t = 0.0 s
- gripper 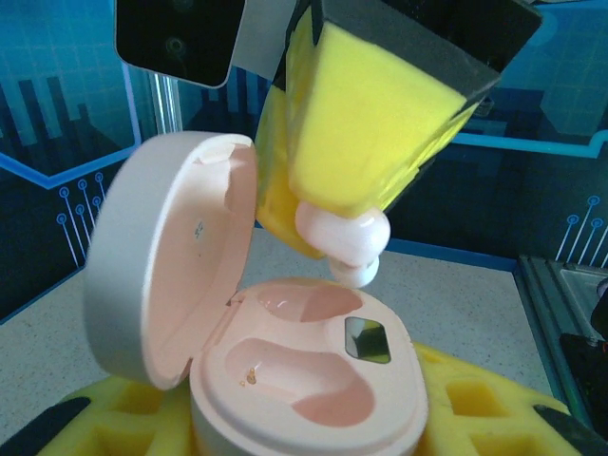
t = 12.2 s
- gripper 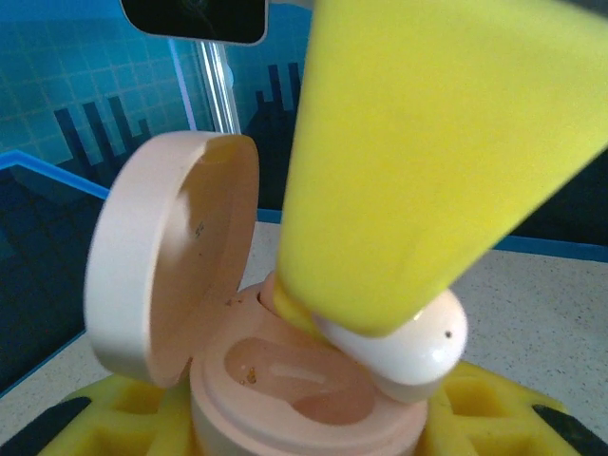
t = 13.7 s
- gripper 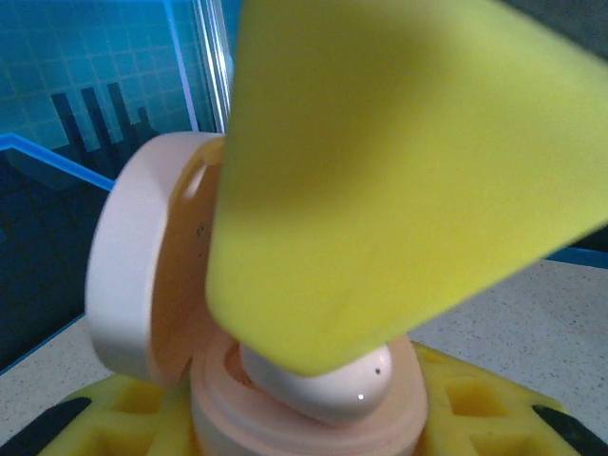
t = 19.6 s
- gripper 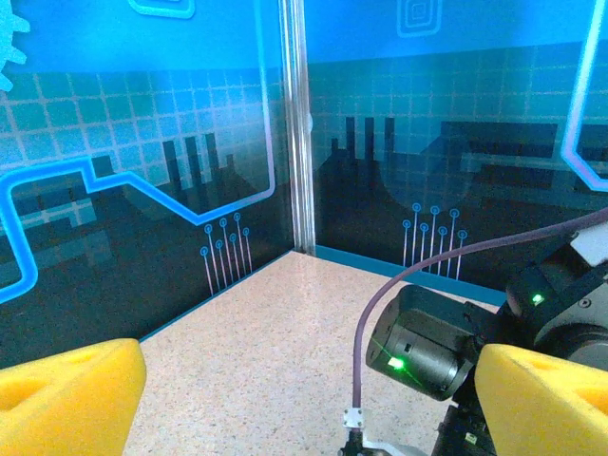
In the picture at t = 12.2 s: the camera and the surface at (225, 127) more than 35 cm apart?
Yes
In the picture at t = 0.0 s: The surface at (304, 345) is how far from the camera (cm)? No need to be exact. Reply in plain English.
Roughly 7 cm from the viewpoint.
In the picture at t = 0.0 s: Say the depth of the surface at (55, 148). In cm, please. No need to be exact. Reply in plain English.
The camera is 57 cm from the surface at (55, 148).
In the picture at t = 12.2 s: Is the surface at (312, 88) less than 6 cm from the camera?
Yes
